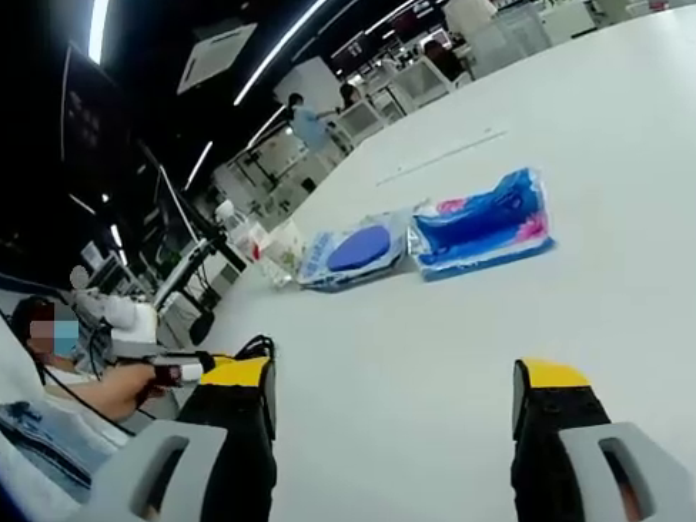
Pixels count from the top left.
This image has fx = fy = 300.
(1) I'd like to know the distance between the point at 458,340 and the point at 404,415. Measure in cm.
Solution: 6.6 cm
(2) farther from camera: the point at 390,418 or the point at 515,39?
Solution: the point at 515,39
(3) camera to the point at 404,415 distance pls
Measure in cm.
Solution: 18.2 cm
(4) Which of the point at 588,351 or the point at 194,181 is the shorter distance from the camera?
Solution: the point at 588,351
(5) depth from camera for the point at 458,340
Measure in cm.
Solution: 19.9 cm
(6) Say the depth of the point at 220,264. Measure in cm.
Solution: 223.6 cm
